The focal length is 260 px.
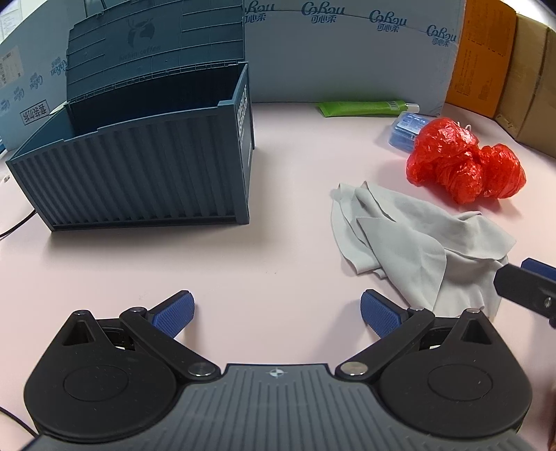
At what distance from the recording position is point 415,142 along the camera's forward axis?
21.3cm

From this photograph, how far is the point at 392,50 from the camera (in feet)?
0.874

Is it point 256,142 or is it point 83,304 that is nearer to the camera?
point 83,304

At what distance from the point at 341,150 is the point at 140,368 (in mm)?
262

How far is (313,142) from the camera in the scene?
0.889 ft

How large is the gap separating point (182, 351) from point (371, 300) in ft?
0.338

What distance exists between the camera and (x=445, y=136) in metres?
0.183

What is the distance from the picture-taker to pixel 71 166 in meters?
0.142

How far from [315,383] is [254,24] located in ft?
1.182

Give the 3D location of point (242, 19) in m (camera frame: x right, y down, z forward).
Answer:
(-0.031, -0.191, 0.173)

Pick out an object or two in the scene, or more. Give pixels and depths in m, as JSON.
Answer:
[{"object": "crumpled grey cloth", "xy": [414, 239], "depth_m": 0.156}, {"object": "grey-blue cardboard wall", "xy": [348, 52], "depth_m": 0.277}, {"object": "small blue packet", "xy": [407, 130], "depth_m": 0.253}, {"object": "green tube", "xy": [361, 107], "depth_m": 0.316}, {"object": "scrunched red plastic bag", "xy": [462, 167], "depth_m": 0.187}, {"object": "dark blue container-style box", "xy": [139, 170], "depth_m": 0.153}]

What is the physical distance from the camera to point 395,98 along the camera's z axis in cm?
32.5

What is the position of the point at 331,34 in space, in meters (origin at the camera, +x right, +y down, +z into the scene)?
(0.071, -0.257, 0.259)

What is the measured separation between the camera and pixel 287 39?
0.876ft

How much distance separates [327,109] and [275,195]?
186mm

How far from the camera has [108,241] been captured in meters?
0.186

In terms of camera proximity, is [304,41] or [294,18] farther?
[304,41]

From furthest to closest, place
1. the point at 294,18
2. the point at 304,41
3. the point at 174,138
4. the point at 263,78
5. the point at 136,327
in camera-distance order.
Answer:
the point at 263,78, the point at 304,41, the point at 294,18, the point at 174,138, the point at 136,327
